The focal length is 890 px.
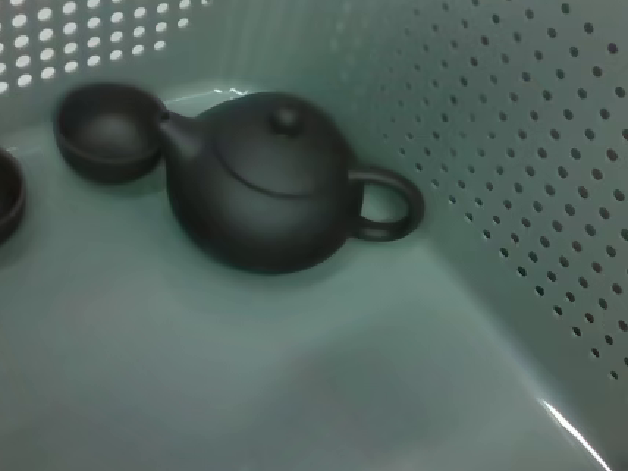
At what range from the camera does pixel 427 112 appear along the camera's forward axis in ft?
1.189

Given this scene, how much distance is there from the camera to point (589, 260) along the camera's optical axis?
33.2 cm

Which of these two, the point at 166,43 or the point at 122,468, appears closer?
the point at 122,468

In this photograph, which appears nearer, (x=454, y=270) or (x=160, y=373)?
(x=160, y=373)

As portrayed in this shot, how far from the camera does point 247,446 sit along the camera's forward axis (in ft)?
1.070

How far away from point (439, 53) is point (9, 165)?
17.5 centimetres

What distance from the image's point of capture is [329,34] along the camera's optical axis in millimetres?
382

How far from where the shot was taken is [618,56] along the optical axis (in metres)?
0.287

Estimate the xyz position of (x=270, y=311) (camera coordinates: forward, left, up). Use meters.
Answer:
(0.362, 0.018, -0.031)

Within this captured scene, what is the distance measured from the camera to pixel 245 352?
34.8 centimetres

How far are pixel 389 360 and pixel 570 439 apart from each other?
76mm

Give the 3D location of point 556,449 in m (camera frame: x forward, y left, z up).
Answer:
(0.355, -0.094, -0.083)

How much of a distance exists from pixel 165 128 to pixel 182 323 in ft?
0.260

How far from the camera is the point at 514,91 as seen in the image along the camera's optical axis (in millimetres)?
324

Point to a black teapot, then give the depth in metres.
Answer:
(269,200), 0.348 metres

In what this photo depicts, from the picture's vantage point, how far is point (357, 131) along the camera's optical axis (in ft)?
1.315

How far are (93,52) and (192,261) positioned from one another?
0.097m

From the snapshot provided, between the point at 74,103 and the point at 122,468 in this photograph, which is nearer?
the point at 122,468
